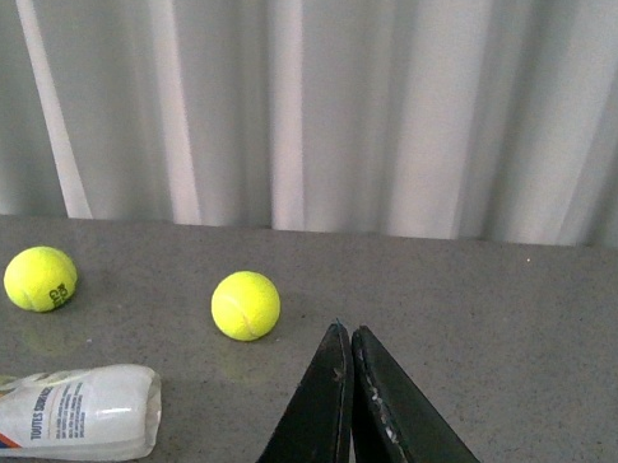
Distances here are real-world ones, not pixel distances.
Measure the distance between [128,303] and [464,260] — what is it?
1.350 ft

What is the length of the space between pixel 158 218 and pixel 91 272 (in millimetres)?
154

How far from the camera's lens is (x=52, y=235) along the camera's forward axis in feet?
2.205

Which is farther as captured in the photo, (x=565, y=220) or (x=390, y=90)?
(x=565, y=220)

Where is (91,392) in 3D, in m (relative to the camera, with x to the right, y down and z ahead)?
(-0.155, 0.115, 0.357)

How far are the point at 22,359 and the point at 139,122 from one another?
0.326 metres

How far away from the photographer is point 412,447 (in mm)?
68

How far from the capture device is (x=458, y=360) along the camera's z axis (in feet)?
1.632

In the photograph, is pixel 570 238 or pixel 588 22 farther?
pixel 570 238

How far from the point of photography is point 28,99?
0.633 metres

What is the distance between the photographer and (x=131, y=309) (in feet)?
1.793

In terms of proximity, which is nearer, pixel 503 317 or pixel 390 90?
pixel 503 317

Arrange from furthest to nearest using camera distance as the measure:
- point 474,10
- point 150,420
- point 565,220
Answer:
point 565,220, point 474,10, point 150,420

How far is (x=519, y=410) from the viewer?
0.447 meters

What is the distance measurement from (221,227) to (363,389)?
64.0 cm

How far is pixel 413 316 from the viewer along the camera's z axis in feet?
1.812

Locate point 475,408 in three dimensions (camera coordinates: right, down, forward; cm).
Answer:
(14.6, 15.5, 44.6)

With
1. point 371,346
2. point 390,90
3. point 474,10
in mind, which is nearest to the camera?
point 371,346

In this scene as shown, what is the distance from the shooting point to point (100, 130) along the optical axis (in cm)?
64.5

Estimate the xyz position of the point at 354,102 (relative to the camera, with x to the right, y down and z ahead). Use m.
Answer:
(0.056, -0.157, 0.617)

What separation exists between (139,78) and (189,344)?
339 millimetres

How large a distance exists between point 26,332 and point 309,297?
299mm

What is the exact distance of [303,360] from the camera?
1.609 feet
